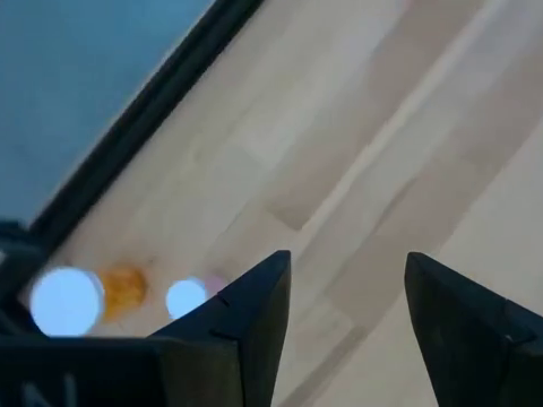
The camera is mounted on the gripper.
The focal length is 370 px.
**I want to know how far the orange bottle at column 82, row 295 is from the camera. Report lengths in m.**
~0.231 m

**From the wrist camera, does the orange bottle at column 82, row 295 show up left or right of the gripper?**
left

**lateral/vertical alignment correction for the smaller pinkish bottle at column 192, row 295
Report lengths in m.**
left: 0.089 m, then down: 0.077 m

**Robot self-check: advance 0.2 m in gripper direction; still short of the smaller pinkish bottle at column 192, row 295? Yes or no?**
no

**In this camera frame, is the orange bottle at column 82, row 295 above or below where the gripper is pointing, i.e. should it move up or down?**
down

